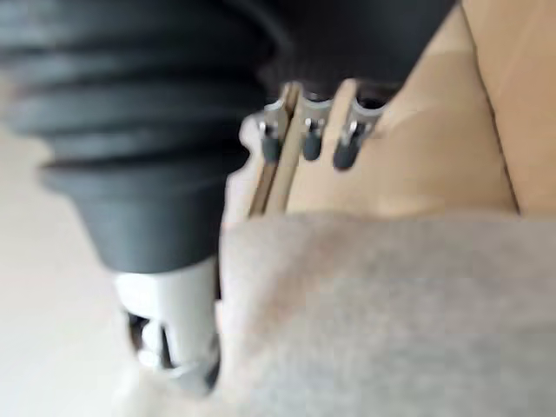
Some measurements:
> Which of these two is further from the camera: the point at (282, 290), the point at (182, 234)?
The point at (282, 290)
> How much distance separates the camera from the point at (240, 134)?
6.5 cm
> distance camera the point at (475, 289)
8.7 cm
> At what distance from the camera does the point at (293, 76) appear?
7.8 cm
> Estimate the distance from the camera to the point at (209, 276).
7.8 cm
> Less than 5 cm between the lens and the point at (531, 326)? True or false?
False
